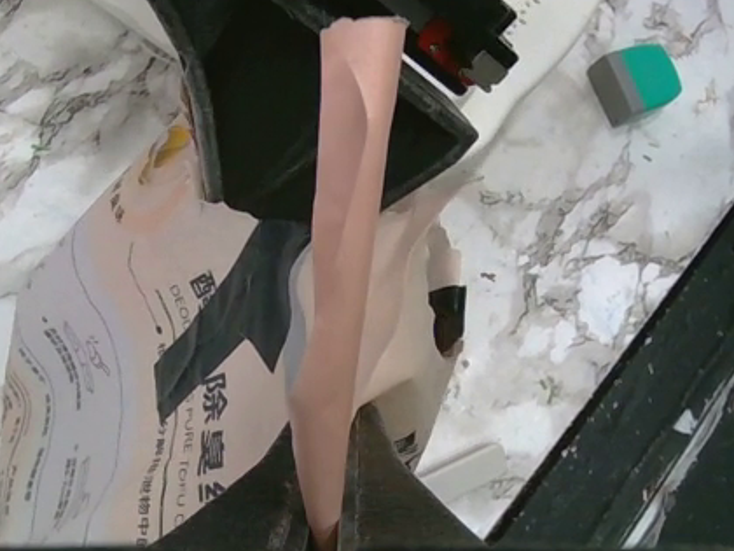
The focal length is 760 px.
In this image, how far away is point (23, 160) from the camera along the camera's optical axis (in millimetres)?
368

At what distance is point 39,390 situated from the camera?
263 mm

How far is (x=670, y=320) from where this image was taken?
0.471 meters

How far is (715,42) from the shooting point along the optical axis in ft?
1.777

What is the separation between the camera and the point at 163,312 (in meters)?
0.208

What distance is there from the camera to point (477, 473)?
401 mm

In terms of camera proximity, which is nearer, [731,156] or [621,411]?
[621,411]

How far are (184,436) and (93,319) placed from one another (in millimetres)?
65

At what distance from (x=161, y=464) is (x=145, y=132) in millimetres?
240

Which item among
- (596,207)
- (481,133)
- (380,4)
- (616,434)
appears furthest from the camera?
(596,207)

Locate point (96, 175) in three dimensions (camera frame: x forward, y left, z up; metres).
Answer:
(0.377, 0.133, 0.049)

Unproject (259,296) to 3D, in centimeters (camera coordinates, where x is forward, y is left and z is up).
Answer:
(17.9, 2.5, -0.5)

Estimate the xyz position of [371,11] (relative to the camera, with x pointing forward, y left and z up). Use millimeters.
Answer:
(151, -1, 51)

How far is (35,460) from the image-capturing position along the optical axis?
0.255 m

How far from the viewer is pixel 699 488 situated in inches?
17.46

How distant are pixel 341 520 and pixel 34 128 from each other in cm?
34.2

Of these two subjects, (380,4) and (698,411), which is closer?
(380,4)

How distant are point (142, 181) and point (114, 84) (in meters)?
0.194

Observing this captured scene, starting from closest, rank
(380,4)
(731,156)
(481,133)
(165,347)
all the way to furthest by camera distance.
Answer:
(380,4) → (165,347) → (481,133) → (731,156)

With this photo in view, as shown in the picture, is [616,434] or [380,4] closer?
[380,4]

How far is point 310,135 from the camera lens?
0.174m

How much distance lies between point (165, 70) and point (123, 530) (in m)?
0.273

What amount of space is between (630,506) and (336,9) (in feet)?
1.214
